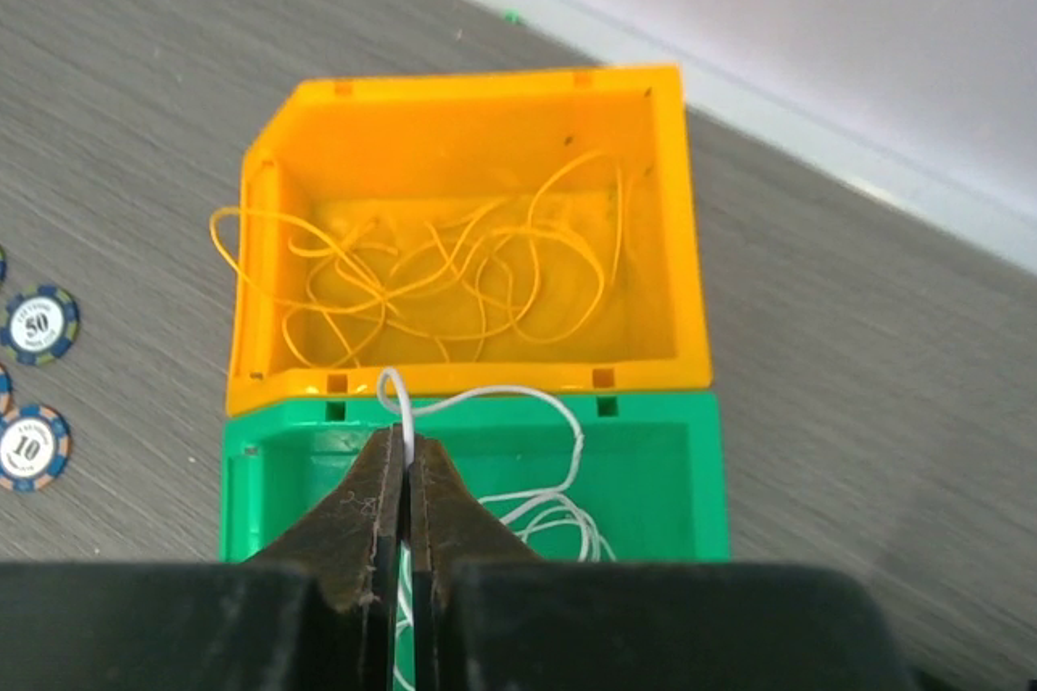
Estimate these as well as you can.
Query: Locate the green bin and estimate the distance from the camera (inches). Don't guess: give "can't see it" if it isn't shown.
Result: (685, 466), 9 inches
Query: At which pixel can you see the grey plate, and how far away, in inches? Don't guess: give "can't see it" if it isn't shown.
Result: can't see it
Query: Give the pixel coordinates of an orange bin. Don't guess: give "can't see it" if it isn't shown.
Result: (661, 192)
